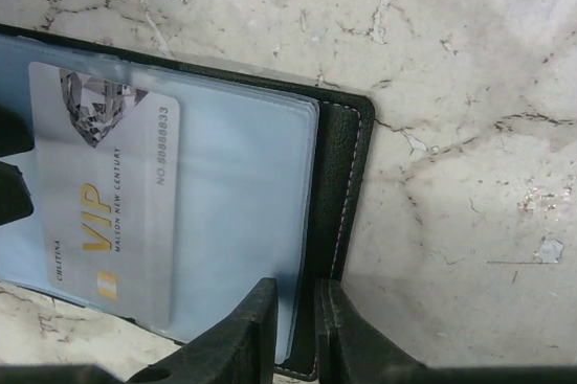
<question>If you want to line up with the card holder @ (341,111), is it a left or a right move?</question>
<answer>right</answer>
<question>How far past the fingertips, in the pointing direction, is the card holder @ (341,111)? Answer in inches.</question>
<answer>1.1</answer>
